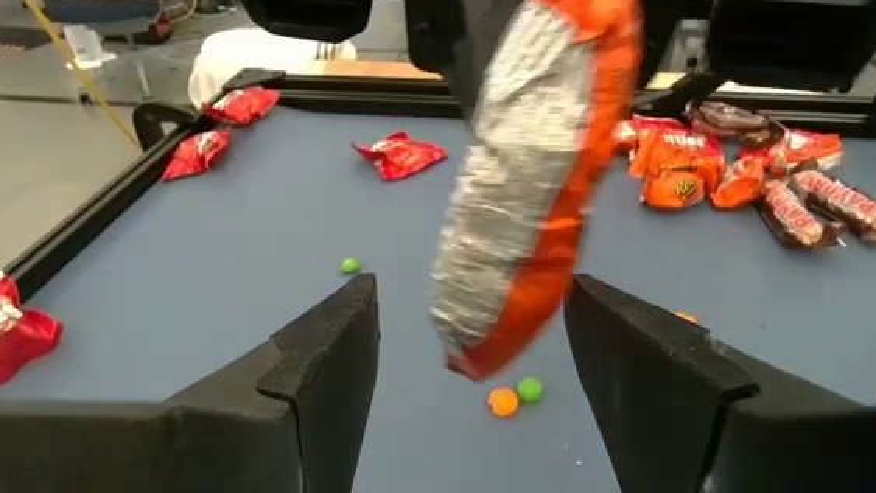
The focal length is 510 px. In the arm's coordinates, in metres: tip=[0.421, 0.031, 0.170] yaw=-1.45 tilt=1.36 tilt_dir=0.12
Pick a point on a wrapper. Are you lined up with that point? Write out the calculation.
Wrapper: at (514, 182)
Where the gripper would land if lowered straight down: (473, 305)
Error right in the picture ~ 0.004 m
Error up in the picture ~ -0.014 m (as if seen from straight overhead; perspective puts the point's pixel above the landing spot)
Picture right, in the arm's axes = (cos(yaw), sin(yaw)) = (cos(-1.45), sin(-1.45)) = (0.121, -0.993)
Picture up, in the arm's axes = (-sin(yaw), cos(yaw)) = (0.993, 0.121)
Move = error right * picture right + error up * picture up = 0.004 * (0.121, -0.993) + (-0.014) * (0.993, 0.121) = (-0.013, -0.006) m
New position = tip + move = (0.421, 0.031) + (-0.013, -0.006) = (0.408, 0.025) m
Length of the move = sqrt((-0.013)**2 + (-0.006)**2) = 0.014 m
Lined up (within 0.02 m)? 0.014 < 0.02, so yes
